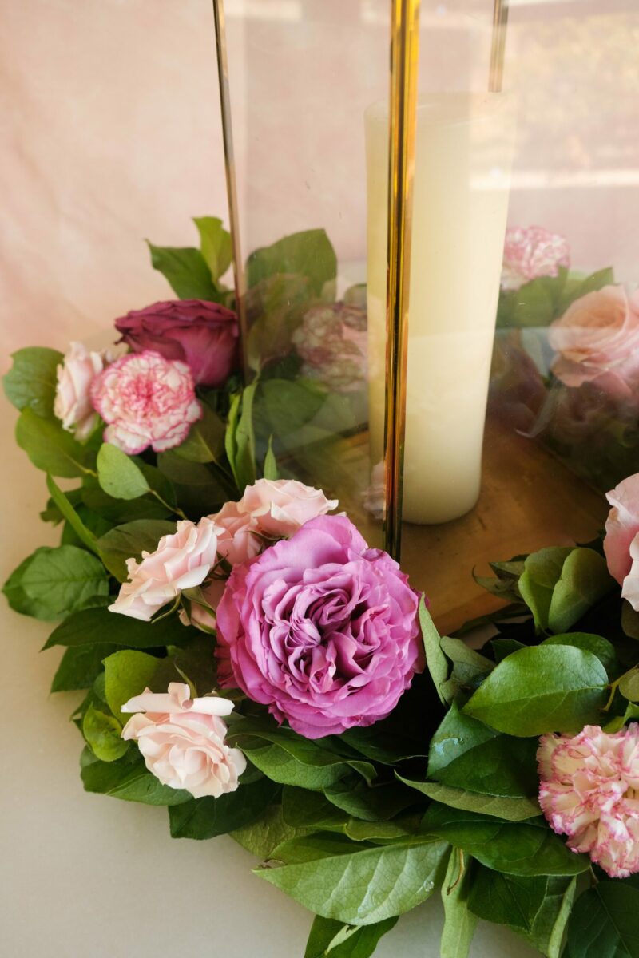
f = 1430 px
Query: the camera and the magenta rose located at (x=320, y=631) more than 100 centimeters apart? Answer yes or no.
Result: no
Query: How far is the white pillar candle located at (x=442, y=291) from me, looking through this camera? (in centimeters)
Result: 66.7 centimeters
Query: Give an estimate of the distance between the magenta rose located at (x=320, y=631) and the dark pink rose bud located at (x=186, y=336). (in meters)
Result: 0.313 meters
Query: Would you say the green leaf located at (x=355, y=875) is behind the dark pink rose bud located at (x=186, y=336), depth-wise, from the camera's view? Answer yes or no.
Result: no
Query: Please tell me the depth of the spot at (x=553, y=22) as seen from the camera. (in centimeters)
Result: 64.9 centimeters
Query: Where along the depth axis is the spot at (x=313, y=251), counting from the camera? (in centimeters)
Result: 74.5 centimeters
